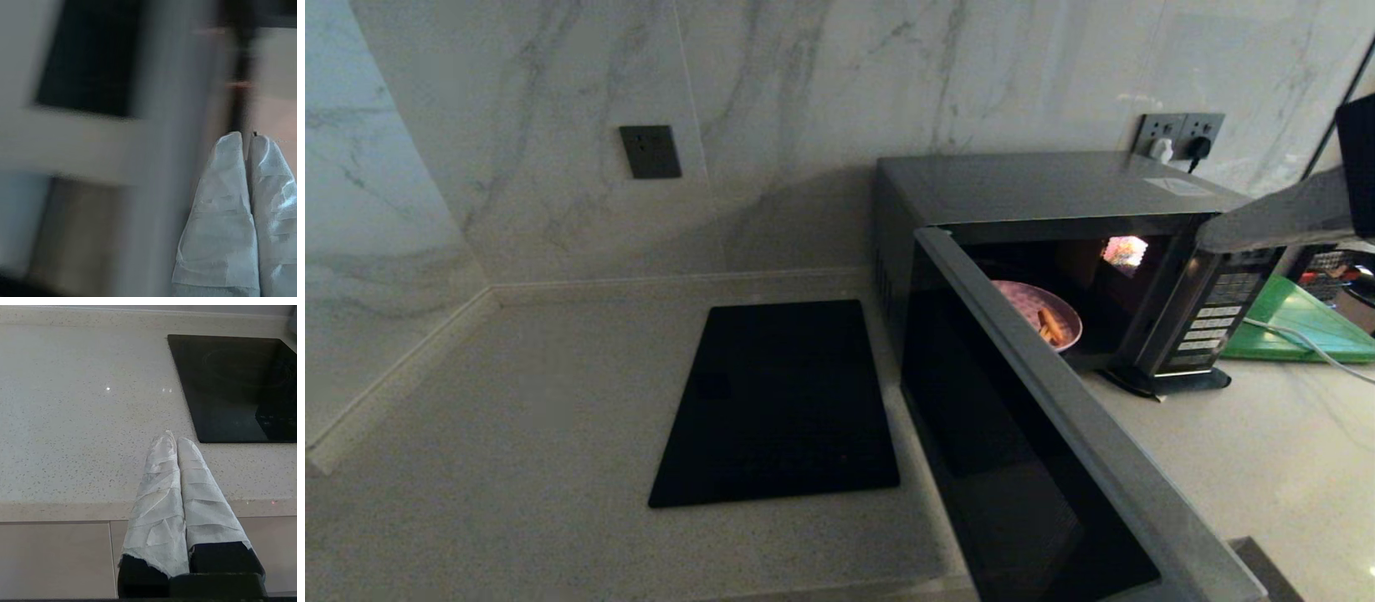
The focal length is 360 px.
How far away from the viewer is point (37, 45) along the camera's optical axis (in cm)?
63.6

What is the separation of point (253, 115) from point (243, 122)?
1.6 centimetres

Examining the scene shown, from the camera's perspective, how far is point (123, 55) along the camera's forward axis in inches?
22.33

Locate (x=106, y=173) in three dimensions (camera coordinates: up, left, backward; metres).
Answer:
(-0.036, 0.059, -0.541)

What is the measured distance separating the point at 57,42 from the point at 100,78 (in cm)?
10.8

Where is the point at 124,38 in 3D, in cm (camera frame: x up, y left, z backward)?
(16.9, 3.4, -57.3)

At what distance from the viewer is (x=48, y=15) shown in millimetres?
641

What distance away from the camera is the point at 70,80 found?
0.596 meters

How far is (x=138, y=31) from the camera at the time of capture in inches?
22.26

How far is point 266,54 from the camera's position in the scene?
487 millimetres

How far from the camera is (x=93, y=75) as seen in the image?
58.2 centimetres

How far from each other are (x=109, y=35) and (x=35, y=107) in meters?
0.166

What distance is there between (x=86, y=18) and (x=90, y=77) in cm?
10.2

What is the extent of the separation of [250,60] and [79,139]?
28.0cm

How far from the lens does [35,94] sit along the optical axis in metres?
0.617

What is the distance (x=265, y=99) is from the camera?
18.73 inches

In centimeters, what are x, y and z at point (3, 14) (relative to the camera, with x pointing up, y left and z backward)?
(23.2, 24.7, -68.0)

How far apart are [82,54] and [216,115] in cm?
24.2
